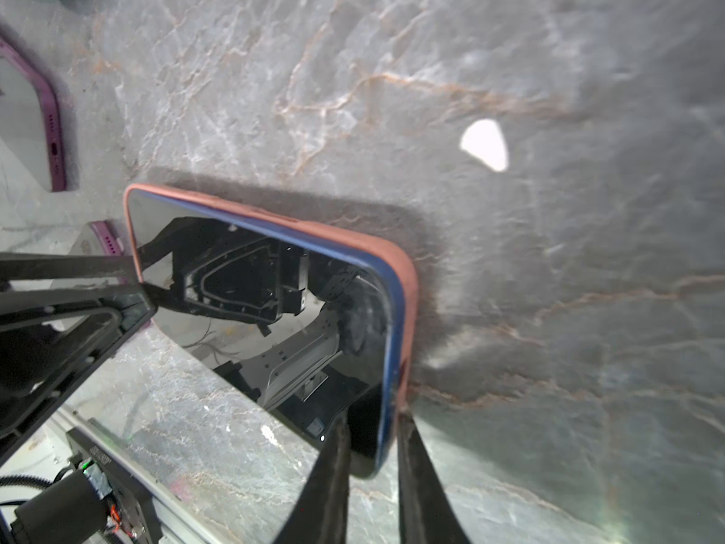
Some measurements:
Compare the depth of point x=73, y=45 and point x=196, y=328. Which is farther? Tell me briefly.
Point x=73, y=45 lies farther out.
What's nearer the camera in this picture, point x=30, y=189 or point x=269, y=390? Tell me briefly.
Point x=269, y=390 is nearer.
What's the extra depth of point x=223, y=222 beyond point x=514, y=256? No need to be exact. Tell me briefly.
Something like 3 cm.
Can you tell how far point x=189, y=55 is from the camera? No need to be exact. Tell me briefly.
Point x=189, y=55 sits about 12 cm away.
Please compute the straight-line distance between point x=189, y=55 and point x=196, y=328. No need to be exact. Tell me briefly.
The distance is about 10 cm.
